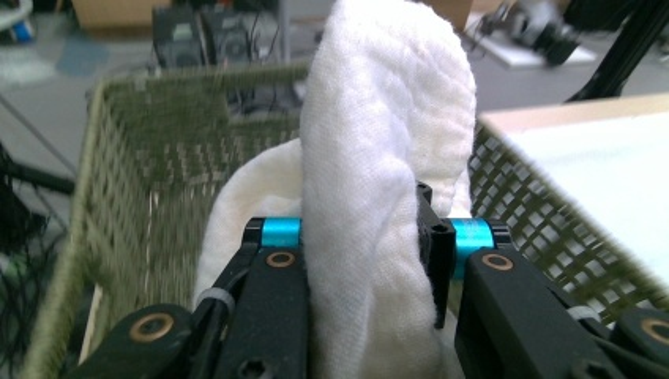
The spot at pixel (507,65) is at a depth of 2.169 meters.
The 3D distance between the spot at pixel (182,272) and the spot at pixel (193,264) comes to 0.010 meters.
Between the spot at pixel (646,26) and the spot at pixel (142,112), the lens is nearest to the spot at pixel (142,112).
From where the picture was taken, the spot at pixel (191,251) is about 0.284 meters away.
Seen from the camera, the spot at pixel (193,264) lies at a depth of 0.277 meters.
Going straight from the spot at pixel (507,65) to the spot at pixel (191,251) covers 2.397 meters.
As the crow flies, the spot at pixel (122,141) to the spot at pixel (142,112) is 0.028 meters.
